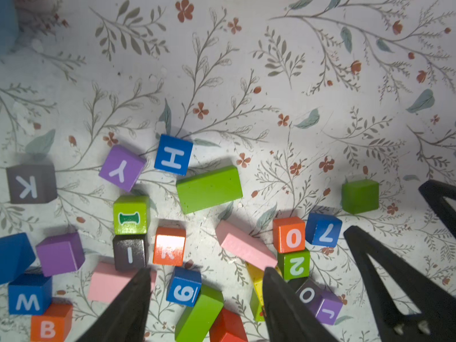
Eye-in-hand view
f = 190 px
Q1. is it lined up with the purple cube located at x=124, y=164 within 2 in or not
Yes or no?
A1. no

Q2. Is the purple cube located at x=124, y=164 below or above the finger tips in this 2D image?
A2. above

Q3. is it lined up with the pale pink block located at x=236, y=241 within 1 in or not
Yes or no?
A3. no

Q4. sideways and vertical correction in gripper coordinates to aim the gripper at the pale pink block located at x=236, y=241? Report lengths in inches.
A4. right by 0.9 in and down by 1.9 in

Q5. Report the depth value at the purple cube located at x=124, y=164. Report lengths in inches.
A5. 6.7 in

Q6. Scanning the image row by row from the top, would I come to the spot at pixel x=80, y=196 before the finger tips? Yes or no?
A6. yes

